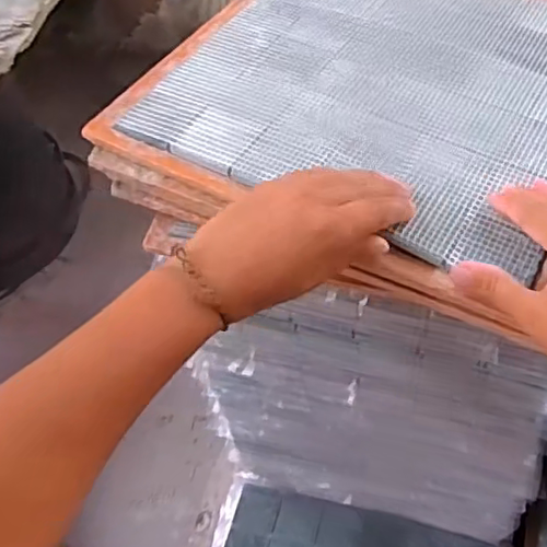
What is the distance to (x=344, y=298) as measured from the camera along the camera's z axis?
1.601ft

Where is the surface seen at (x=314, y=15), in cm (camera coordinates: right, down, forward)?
(3.6, -22.1, 54.3)

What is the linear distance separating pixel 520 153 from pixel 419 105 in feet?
0.277

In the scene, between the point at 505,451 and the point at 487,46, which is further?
the point at 505,451

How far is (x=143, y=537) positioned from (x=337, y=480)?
37.9 cm

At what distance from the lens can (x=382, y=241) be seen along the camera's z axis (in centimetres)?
38.1

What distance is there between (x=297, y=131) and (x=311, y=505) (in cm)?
53.2

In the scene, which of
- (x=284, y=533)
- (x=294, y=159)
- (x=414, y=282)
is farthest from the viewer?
(x=284, y=533)

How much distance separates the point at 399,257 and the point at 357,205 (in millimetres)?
55

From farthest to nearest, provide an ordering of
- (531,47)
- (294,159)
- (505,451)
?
(505,451) → (531,47) → (294,159)

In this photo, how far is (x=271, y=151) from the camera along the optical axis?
454 mm

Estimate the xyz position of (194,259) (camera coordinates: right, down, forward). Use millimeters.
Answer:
(-43, -8, 366)

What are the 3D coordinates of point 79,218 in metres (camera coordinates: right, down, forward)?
(-0.382, -0.114, 1.335)

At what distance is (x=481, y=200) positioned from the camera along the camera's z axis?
40.5cm

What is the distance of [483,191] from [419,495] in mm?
418

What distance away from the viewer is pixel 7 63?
904 millimetres

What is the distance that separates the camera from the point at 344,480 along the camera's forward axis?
2.480ft

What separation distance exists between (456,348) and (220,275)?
8.57 inches

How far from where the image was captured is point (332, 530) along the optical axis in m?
0.803

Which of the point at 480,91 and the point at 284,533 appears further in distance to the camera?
the point at 284,533

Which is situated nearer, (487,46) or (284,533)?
(487,46)

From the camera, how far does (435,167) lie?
43.1 centimetres

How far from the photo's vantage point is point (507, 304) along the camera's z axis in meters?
0.345
